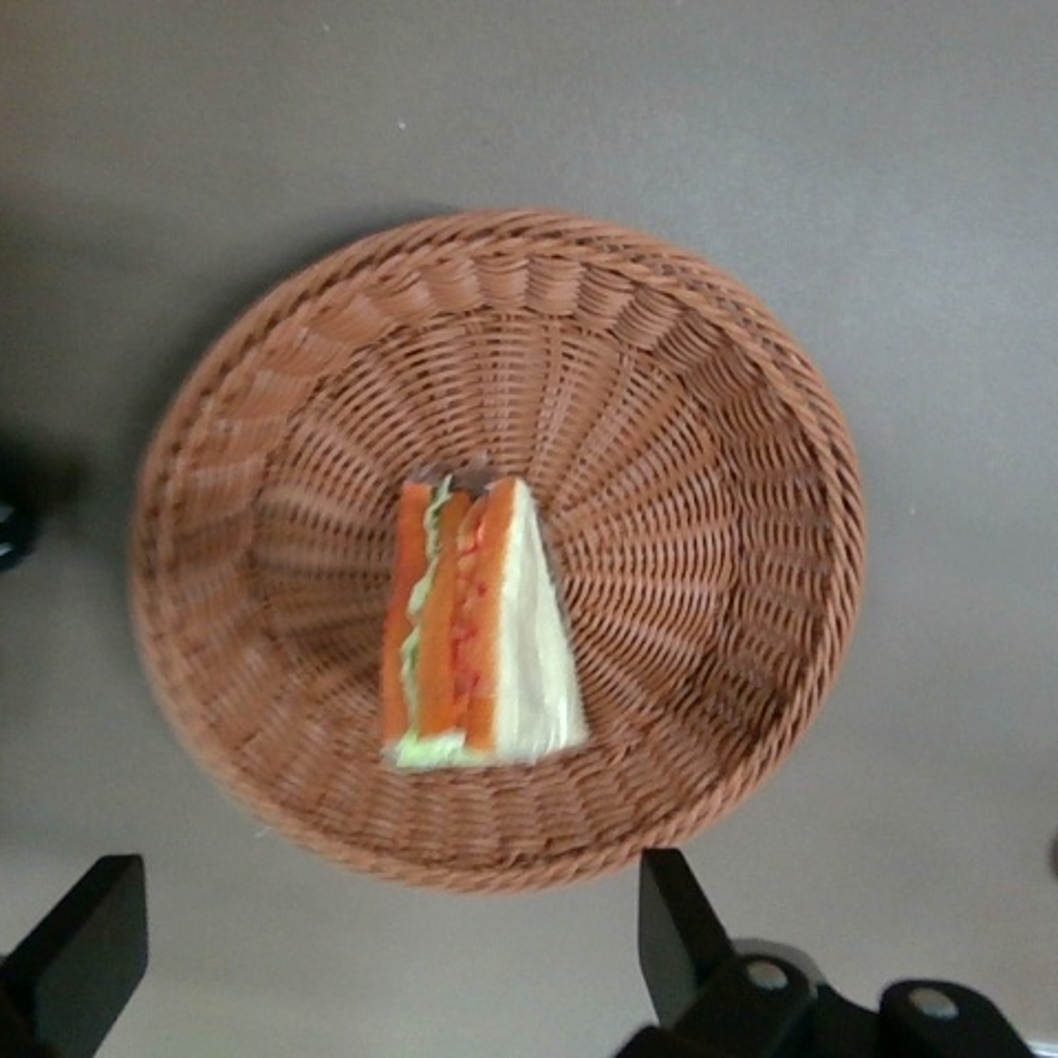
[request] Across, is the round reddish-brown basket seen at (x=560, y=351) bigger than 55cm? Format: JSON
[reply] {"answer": false}
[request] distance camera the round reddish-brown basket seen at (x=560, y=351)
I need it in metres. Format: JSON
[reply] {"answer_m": 0.351}
